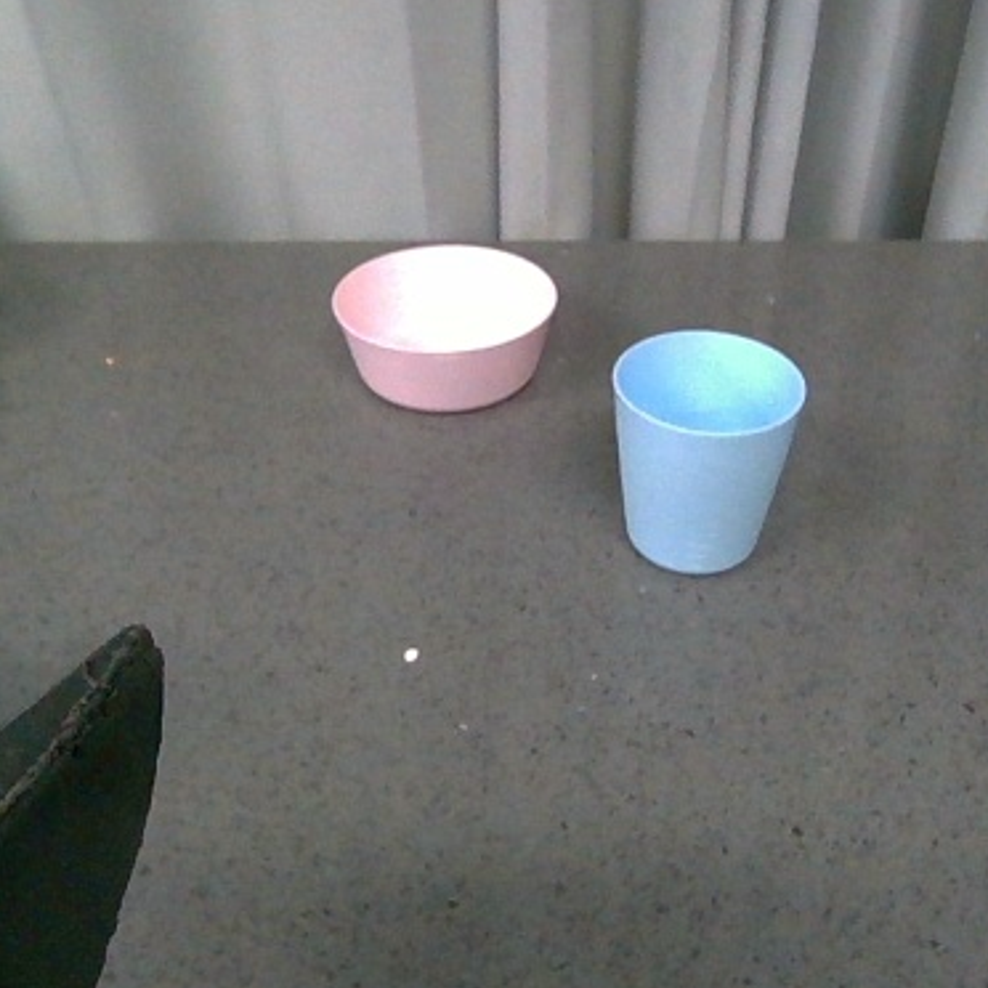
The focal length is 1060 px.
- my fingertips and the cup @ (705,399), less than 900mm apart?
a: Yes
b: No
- a
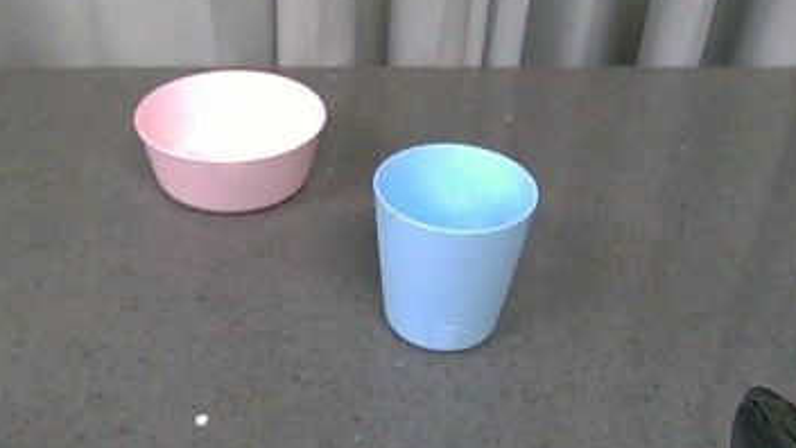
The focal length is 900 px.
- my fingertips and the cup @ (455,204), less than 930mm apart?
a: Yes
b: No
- a
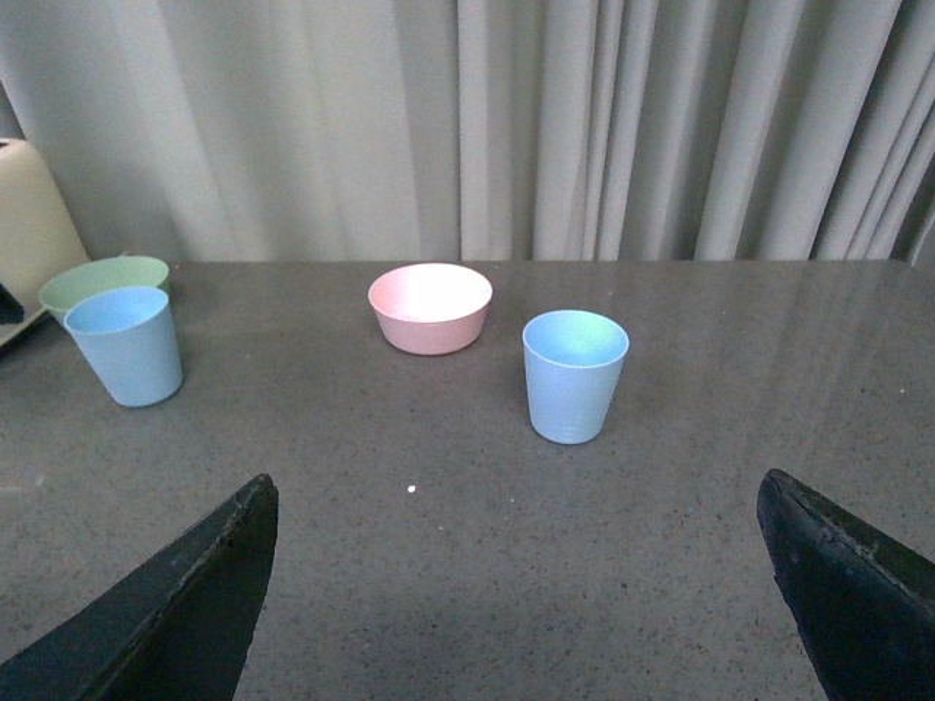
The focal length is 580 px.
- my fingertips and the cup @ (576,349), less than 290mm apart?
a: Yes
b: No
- b
